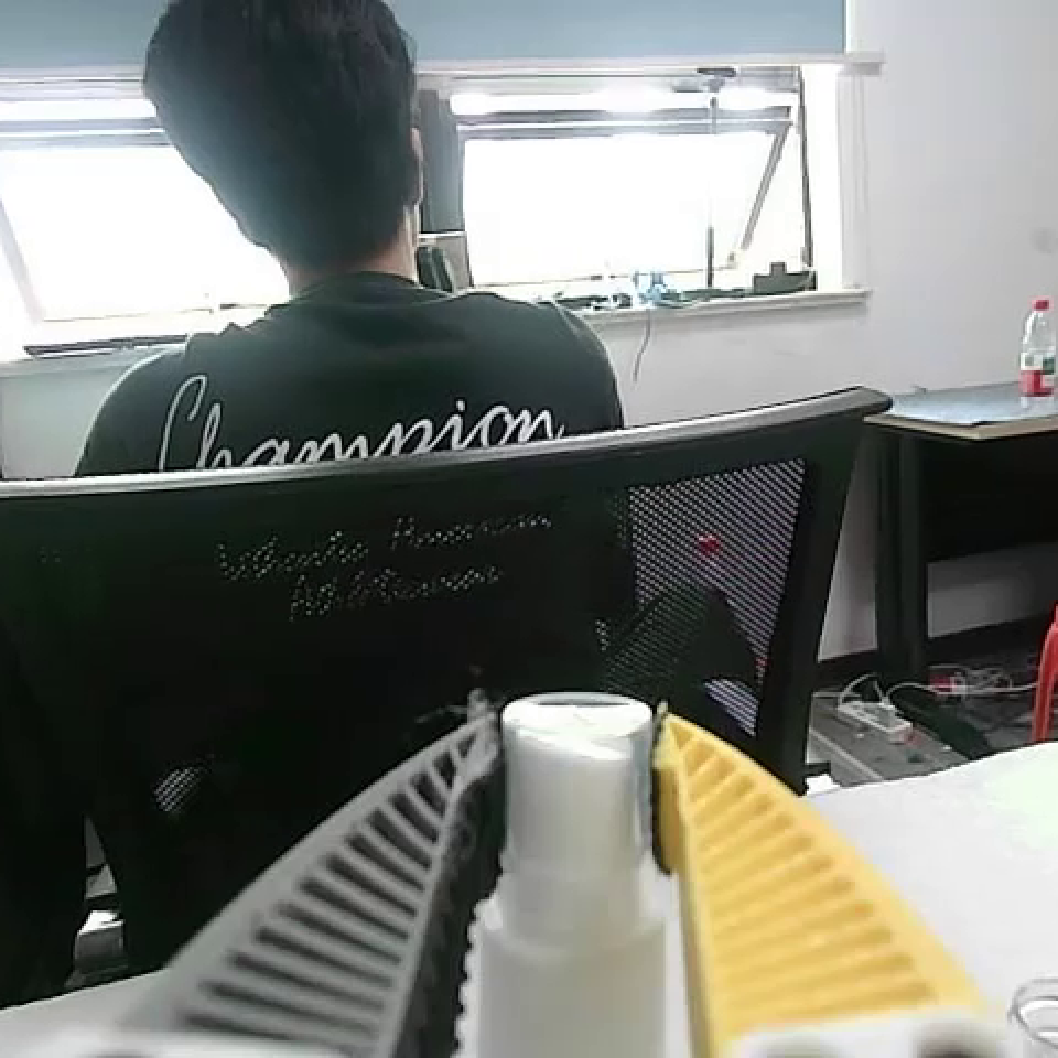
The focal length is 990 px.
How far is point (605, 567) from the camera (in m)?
0.516
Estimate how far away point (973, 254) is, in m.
2.085
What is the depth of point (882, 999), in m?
0.080
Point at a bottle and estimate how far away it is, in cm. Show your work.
Location: (1041, 347)
Opposite edges: (1039, 298), (1039, 395)
Span in the image = 395 − 298 = 97 px
Real span ≈ 17.0 cm
Distance = focal length × real span / span in the image = 990 × 17.0 / 97 = 173.5 cm
